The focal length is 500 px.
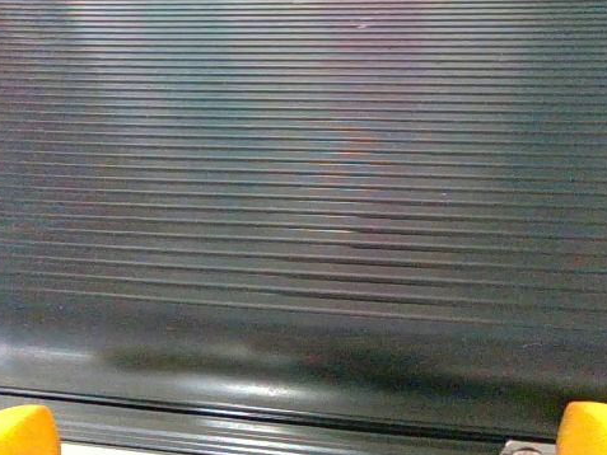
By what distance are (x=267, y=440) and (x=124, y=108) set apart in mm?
109

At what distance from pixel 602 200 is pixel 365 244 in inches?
2.33

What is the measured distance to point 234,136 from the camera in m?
0.146

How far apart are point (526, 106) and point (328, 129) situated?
0.193ft

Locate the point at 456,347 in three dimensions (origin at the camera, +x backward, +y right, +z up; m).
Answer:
(-0.096, 0.030, -0.023)

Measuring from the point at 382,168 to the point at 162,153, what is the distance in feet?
0.203

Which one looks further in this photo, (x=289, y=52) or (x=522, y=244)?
(x=289, y=52)

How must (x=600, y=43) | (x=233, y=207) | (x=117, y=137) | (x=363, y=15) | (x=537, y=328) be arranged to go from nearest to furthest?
(x=537, y=328)
(x=233, y=207)
(x=117, y=137)
(x=600, y=43)
(x=363, y=15)

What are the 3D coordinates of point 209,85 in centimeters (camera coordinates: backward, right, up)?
(-16.6, -3.1, 4.7)

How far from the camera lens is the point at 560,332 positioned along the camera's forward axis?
97mm

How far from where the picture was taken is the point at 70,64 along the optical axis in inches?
7.15

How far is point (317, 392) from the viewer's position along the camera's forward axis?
3.87 inches

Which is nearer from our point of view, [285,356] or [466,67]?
[285,356]

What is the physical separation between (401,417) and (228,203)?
0.213ft

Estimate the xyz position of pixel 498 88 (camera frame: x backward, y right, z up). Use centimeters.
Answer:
(-15.5, 6.0, 4.3)

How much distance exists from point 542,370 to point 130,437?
106 mm

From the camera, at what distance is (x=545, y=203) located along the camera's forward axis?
12.1cm

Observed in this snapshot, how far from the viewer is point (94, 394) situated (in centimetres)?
11.2

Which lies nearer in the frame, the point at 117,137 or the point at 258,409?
the point at 258,409

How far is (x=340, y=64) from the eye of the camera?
0.559 ft

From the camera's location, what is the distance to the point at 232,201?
0.127 m

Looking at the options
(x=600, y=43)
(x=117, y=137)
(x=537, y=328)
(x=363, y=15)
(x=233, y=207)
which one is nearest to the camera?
(x=537, y=328)

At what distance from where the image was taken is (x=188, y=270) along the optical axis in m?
0.112
